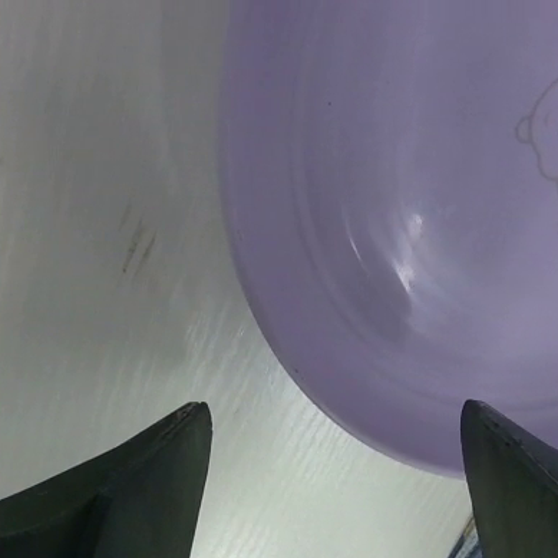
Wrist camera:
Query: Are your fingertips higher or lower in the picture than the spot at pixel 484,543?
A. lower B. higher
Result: B
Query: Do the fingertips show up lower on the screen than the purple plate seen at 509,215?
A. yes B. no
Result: A
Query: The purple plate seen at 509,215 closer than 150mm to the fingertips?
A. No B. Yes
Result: B
